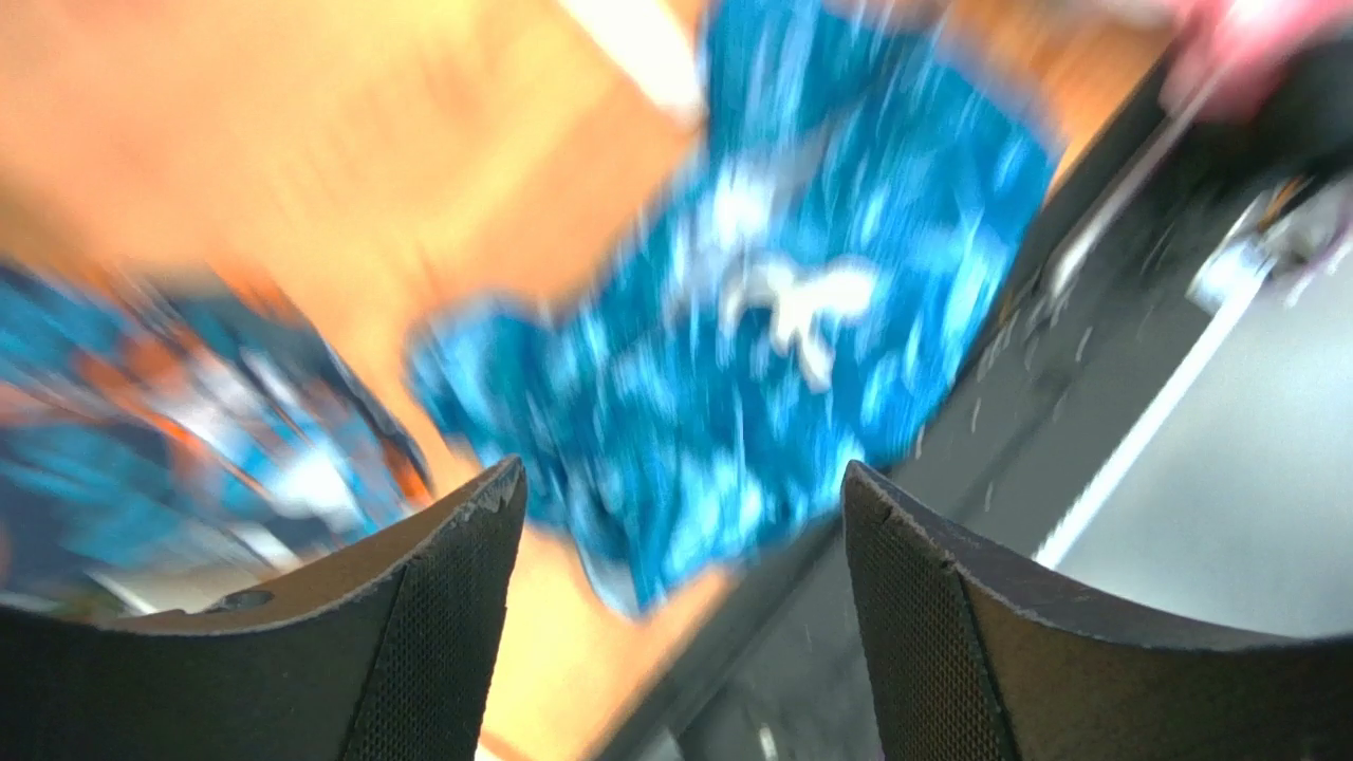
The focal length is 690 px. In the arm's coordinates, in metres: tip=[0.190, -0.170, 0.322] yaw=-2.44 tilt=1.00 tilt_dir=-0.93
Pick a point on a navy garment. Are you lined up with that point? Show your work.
Navy garment: at (748, 366)
Where the gripper would land if it went straight down: (647, 473)
Offset right in the picture ≈ 0.062 m
Offset up in the picture ≈ 0.066 m
Picture right, in the arm's axes = (cos(yaw), sin(yaw)) = (cos(-2.44), sin(-2.44)) = (-0.764, -0.645)
Picture up, in the arm's axes = (-sin(yaw), cos(yaw)) = (0.645, -0.764)
Move = offset right * picture right + offset up * picture up = 0.062 * (-0.764, -0.645) + 0.066 * (0.645, -0.764) = (-0.005, -0.090) m
Goal = tip + move = (0.190, -0.170) + (-0.005, -0.090) = (0.185, -0.260) m
Length of the move = sqrt((-0.005)^2 + (-0.090)^2) = 0.090 m
Lined up (within 0.02 m)? 0.090 >= 0.02, so no
